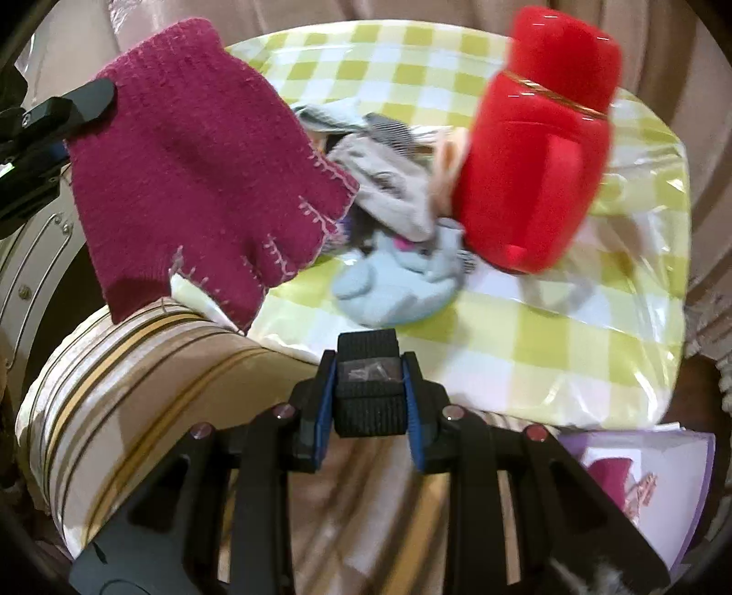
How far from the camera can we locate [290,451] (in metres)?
0.06

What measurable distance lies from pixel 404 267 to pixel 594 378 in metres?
0.21

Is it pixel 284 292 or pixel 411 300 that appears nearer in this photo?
pixel 411 300

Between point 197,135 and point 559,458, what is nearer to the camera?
point 559,458

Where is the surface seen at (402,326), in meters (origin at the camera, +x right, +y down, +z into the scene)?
(0.027, 0.032, 0.226)

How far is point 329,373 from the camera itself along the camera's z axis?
0.10 m

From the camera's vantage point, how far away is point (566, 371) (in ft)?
0.63

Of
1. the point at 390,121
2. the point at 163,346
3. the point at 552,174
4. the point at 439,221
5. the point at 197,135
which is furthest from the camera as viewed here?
the point at 390,121

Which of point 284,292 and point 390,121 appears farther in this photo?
point 390,121

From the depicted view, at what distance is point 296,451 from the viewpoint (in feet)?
0.21

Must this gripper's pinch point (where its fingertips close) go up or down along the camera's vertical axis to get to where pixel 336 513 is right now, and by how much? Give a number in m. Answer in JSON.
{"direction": "down", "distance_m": 0.069}

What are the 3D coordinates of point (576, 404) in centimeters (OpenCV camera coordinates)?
(17.6, 10.0, 17.7)

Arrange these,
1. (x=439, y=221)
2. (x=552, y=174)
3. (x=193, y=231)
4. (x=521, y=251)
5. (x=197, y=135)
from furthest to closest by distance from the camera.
(x=439, y=221) → (x=521, y=251) → (x=552, y=174) → (x=193, y=231) → (x=197, y=135)

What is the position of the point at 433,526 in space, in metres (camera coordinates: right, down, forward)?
(0.031, 0.116, 0.097)

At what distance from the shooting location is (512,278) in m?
0.24

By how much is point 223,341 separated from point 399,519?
182 millimetres

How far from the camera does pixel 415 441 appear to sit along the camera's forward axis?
7.3cm

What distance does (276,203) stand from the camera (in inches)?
4.74

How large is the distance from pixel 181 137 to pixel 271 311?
0.604 feet

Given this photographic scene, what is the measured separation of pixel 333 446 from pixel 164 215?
136 millimetres

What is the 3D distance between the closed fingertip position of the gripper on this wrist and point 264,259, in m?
0.07

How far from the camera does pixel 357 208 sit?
0.25 metres

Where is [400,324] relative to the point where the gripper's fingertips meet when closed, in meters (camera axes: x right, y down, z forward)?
(0.023, -0.007, 0.093)

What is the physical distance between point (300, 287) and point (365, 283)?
0.213 ft

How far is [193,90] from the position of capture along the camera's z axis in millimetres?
68

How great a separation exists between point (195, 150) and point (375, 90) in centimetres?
46.1

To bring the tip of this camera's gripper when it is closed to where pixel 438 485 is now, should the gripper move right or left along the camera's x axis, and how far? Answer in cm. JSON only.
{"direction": "right", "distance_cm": 3.5}
